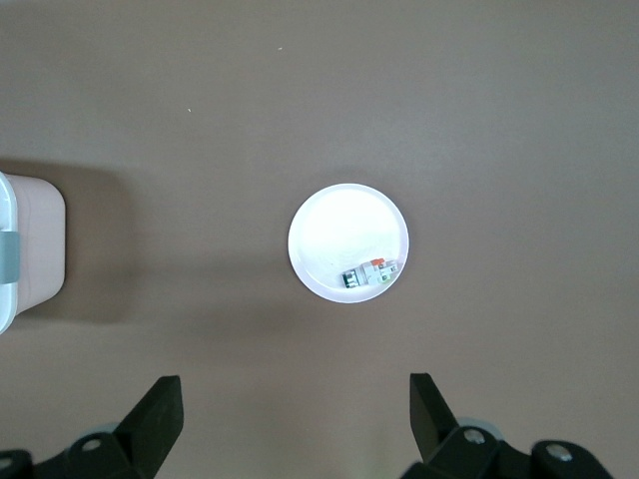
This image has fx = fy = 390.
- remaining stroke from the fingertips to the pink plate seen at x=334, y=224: 0.441 metres.
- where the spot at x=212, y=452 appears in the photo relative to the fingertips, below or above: Below.
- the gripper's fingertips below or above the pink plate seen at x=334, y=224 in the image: Below.
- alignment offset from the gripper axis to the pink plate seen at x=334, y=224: Right: 0.035 metres / up: 0.035 metres.
